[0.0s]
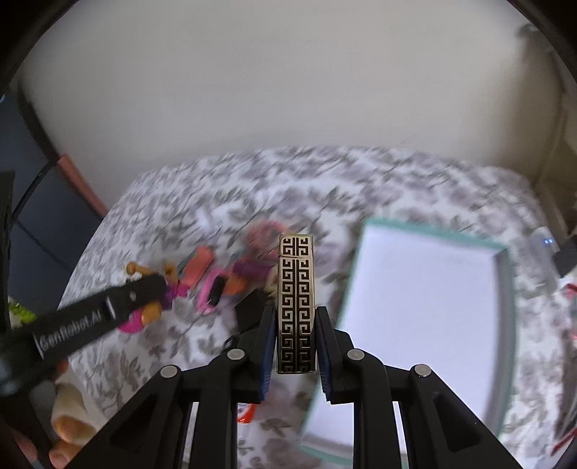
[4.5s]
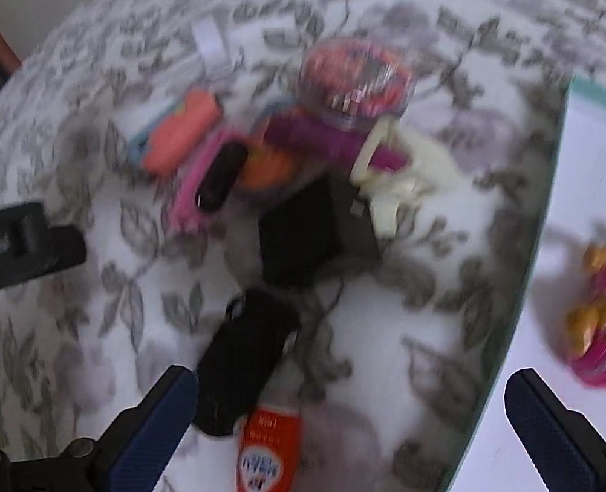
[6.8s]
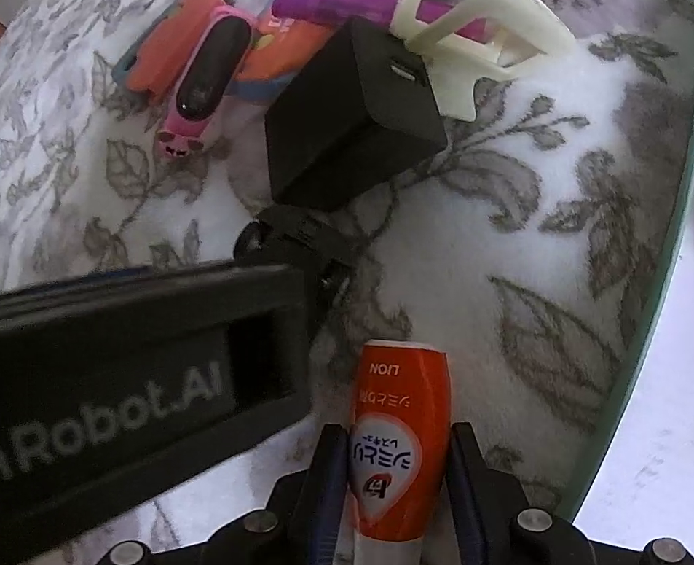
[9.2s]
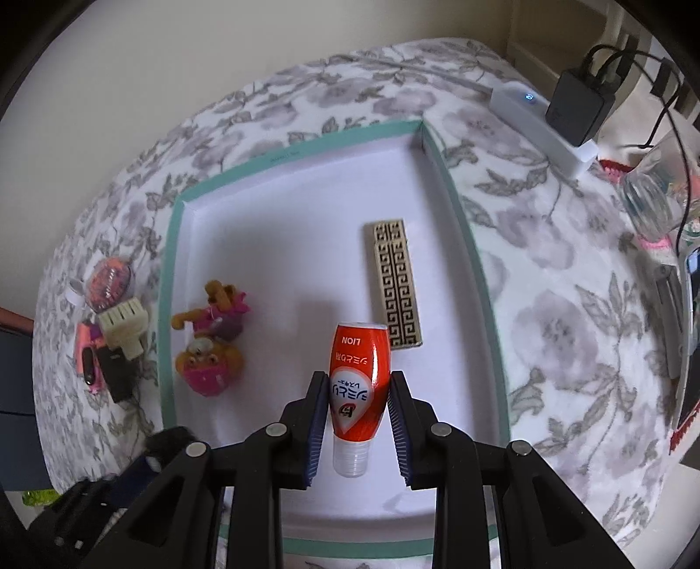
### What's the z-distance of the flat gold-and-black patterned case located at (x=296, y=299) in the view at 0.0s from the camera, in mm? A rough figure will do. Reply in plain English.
Relative to the camera, the flat gold-and-black patterned case located at (x=296, y=299) in the view at 0.0s sits at a depth of 116 mm.

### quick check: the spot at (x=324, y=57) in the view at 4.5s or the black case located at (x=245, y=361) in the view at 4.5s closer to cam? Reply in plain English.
From the camera's viewpoint, the closer of the spot at (x=324, y=57) in the view at 4.5s and the black case located at (x=245, y=361) in the view at 4.5s is the black case located at (x=245, y=361) in the view at 4.5s.

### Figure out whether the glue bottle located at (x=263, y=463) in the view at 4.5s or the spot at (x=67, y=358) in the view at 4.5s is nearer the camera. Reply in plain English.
The nearer to the camera, of the spot at (x=67, y=358) in the view at 4.5s and the glue bottle located at (x=263, y=463) in the view at 4.5s, is the glue bottle located at (x=263, y=463) in the view at 4.5s.

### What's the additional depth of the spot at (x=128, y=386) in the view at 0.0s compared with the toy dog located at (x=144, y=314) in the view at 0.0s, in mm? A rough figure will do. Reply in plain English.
The camera's distance to the spot at (x=128, y=386) in the view at 0.0s is greater than its distance to the toy dog located at (x=144, y=314) in the view at 0.0s by 122 mm.

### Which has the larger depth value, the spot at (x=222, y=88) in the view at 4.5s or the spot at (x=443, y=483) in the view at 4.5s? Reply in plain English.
Of the spot at (x=222, y=88) in the view at 4.5s and the spot at (x=443, y=483) in the view at 4.5s, the camera is farther from the spot at (x=222, y=88) in the view at 4.5s.

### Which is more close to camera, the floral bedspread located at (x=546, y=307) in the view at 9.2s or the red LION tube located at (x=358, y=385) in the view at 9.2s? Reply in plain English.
From the camera's viewpoint, the closer of the floral bedspread located at (x=546, y=307) in the view at 9.2s and the red LION tube located at (x=358, y=385) in the view at 9.2s is the red LION tube.

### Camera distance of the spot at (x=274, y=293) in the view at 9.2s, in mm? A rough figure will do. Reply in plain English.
The z-distance from the camera to the spot at (x=274, y=293) in the view at 9.2s is 186 mm.

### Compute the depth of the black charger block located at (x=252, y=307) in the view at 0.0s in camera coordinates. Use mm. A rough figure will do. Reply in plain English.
In camera coordinates, the black charger block located at (x=252, y=307) in the view at 0.0s has a depth of 240 mm.

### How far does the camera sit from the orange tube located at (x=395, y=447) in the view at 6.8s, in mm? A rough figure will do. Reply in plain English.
The estimated depth of the orange tube located at (x=395, y=447) in the view at 6.8s from the camera is 102 mm.

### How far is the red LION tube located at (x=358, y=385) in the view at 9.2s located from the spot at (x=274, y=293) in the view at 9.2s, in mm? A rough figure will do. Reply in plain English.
Measured in 3D, the distance from the red LION tube located at (x=358, y=385) in the view at 9.2s to the spot at (x=274, y=293) in the view at 9.2s is 108 mm.

